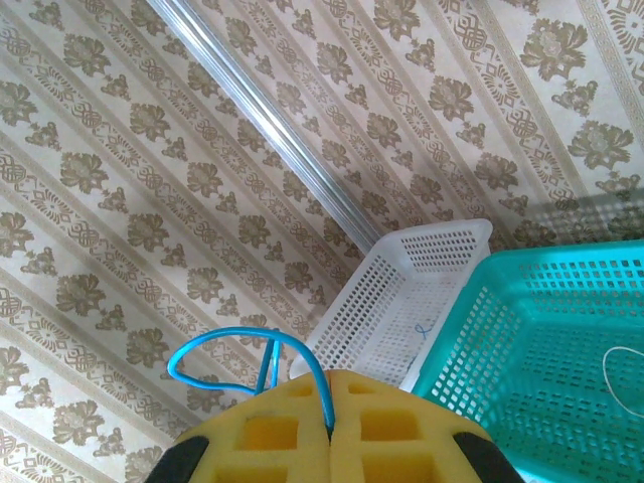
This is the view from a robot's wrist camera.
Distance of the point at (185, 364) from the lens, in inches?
Maybe 27.0 inches.

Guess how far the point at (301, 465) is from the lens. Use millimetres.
Around 57 millimetres.

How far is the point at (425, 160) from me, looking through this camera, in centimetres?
Somewhere near 66.2 centimetres.

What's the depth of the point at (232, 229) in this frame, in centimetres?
About 75.4 centimetres from the camera.

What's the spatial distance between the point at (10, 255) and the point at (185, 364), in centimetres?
approx 31.5 centimetres

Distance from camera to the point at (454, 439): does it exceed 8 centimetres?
no

